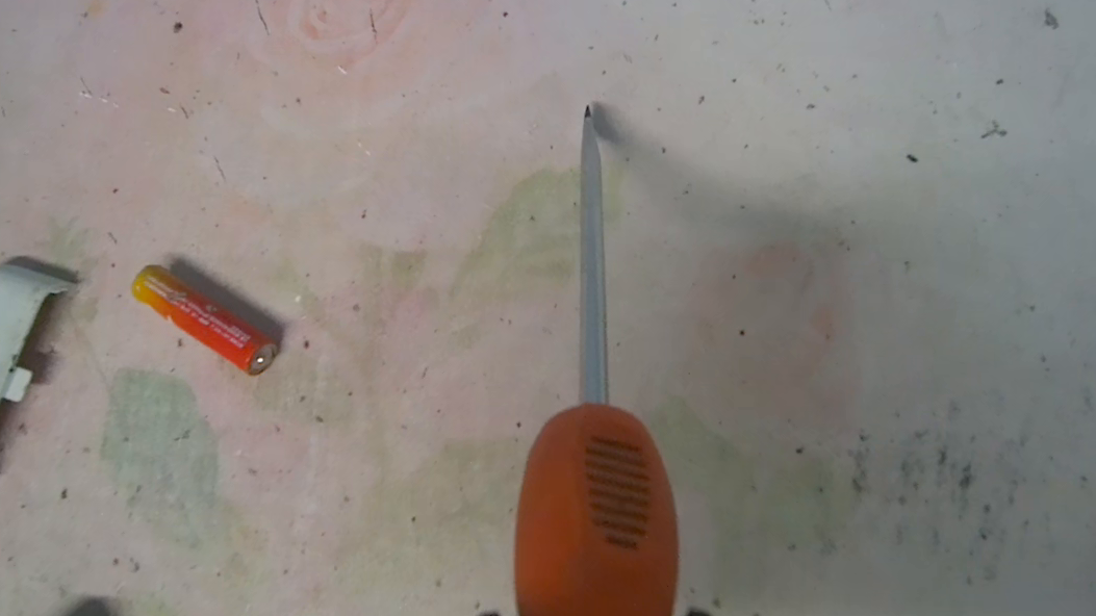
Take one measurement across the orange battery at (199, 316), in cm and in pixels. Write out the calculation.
Real size ≈ 4.4 cm
Opposite edges: (138, 275), (269, 364)
Apparent size = √((269 − 138)² + (364 − 275)²) = 158 px
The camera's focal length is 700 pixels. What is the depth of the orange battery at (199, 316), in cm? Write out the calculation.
Distance from the camera = focal length × real size ÷ apparent size = 700 × 4.4 ÷ 158 = 19.5 cm
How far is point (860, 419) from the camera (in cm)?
16.5
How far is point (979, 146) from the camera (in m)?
0.176
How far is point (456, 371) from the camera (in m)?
0.183
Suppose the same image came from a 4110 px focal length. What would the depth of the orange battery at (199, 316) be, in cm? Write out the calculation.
Distance from the camera = focal length × real size ÷ apparent size = 4110 × 4.4 ÷ 158 = 114.5 cm
